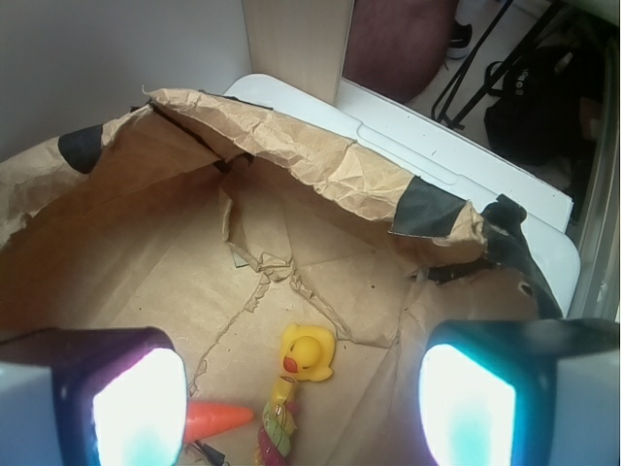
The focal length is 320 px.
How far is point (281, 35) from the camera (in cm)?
21.1
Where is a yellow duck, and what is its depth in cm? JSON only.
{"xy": [307, 349], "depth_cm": 17.5}
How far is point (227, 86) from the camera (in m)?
0.246
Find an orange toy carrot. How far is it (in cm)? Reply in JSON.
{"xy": [208, 419], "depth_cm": 16.2}
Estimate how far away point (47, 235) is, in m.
0.167
